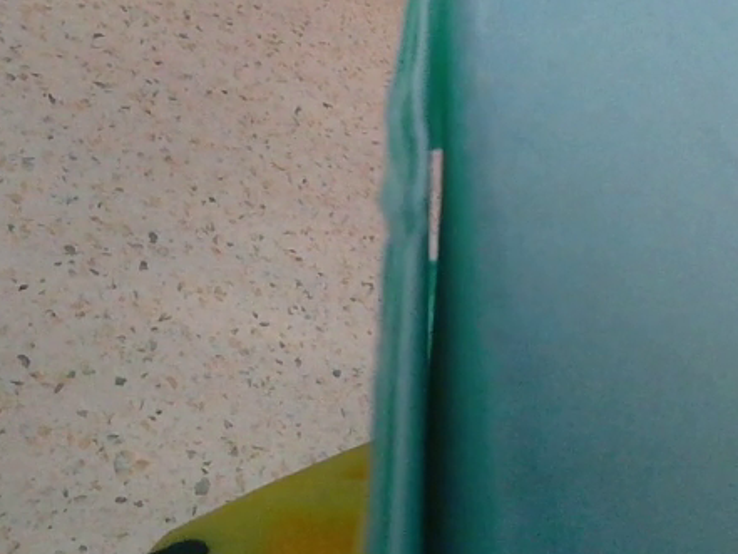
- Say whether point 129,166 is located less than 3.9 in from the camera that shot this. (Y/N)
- N
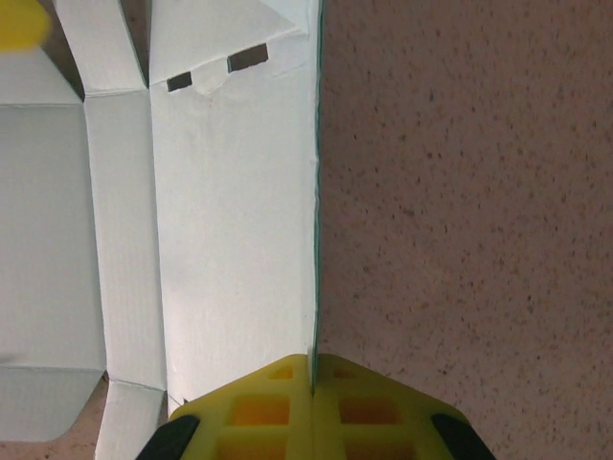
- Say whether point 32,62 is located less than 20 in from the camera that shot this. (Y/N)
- Y
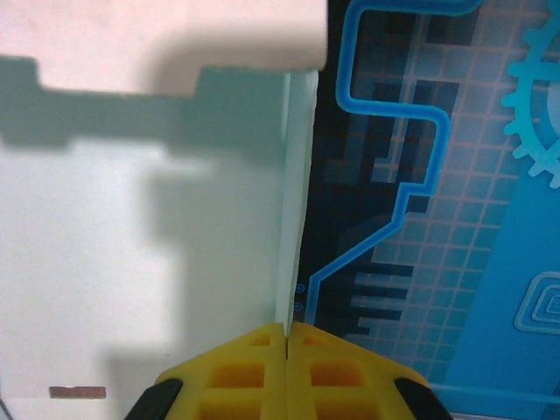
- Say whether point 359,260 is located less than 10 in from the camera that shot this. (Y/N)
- N
